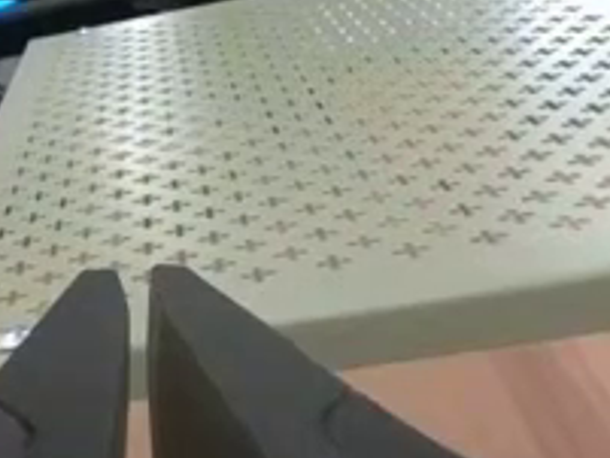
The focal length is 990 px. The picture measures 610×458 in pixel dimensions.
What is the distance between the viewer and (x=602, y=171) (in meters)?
0.239

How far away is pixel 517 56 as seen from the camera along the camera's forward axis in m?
0.322

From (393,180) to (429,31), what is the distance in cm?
13.0

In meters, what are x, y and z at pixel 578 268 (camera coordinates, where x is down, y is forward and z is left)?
(0.007, 0.203, -0.048)

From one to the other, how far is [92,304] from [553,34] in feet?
0.893

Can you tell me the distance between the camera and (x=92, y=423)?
2.70 inches

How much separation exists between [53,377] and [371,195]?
0.566 feet

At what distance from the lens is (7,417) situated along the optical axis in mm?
68

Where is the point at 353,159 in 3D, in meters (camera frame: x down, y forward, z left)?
(-0.018, 0.267, -0.011)

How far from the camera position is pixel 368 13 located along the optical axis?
0.406 m

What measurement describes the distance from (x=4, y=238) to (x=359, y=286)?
0.326ft

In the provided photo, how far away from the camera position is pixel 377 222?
0.755 feet

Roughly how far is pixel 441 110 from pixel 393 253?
0.280ft

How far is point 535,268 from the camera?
0.206 metres

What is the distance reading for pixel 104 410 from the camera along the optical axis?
71mm

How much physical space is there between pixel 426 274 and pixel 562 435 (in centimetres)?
21.4

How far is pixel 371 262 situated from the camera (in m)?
0.216

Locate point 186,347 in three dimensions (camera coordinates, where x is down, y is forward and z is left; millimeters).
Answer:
(10, 85, 10)
